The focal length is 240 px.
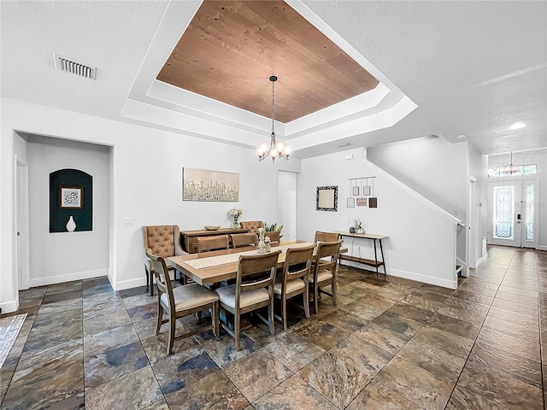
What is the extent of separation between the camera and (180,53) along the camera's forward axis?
2855 mm

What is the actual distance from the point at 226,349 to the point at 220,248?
5.71ft

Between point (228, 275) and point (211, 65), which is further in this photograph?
point (211, 65)

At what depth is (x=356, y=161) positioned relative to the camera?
554cm

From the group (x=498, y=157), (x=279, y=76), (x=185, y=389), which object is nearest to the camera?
(x=185, y=389)

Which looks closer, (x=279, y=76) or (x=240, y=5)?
(x=240, y=5)

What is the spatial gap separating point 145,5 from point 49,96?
2.40m

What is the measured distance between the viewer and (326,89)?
3.81 m

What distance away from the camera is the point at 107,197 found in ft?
15.3

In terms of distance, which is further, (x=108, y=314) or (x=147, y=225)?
(x=147, y=225)

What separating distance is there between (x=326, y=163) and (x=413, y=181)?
206 centimetres

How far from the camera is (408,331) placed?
8.89 ft

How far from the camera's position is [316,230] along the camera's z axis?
6453 mm

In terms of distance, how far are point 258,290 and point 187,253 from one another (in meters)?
2.10

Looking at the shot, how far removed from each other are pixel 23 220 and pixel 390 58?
5540 mm

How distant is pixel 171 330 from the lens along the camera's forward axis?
224 centimetres

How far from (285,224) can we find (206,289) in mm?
4829

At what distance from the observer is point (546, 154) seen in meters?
7.29

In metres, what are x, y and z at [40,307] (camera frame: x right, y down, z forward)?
(-3.18, 1.39, 3.24)

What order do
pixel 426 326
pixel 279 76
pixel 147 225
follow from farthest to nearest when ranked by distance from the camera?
pixel 147 225 > pixel 279 76 > pixel 426 326

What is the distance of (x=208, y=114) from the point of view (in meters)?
4.38

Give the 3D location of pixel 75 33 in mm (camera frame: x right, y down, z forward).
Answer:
(-1616, -1399, 1940)

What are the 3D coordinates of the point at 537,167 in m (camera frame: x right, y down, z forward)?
(8.34, -1.18, 7.52)
